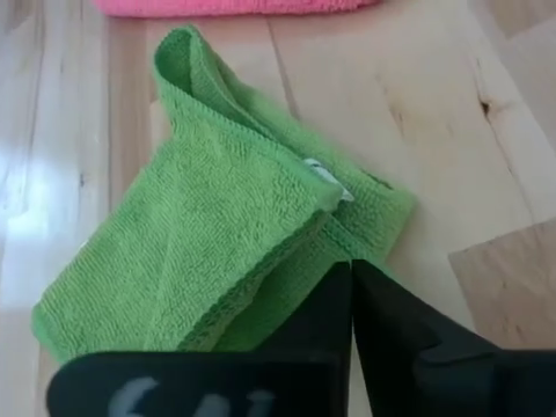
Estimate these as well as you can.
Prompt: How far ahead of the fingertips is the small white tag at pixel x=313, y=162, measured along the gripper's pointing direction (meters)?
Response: Roughly 0.029 meters.

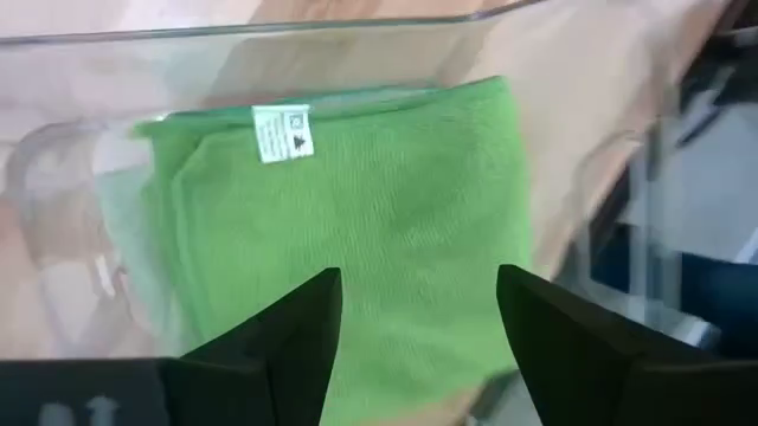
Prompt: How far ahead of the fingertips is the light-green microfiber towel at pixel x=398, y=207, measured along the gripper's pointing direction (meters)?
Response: Roughly 0.089 meters.

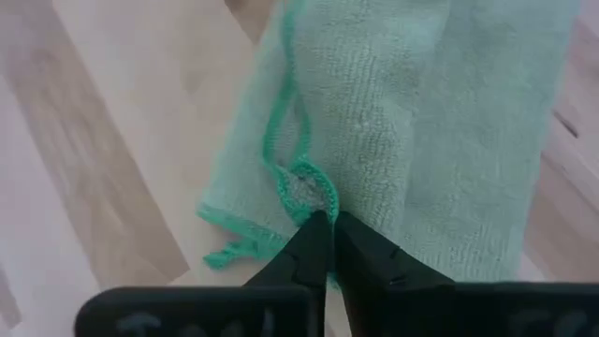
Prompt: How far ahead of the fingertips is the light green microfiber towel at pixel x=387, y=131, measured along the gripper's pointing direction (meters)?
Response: Roughly 0.022 meters.

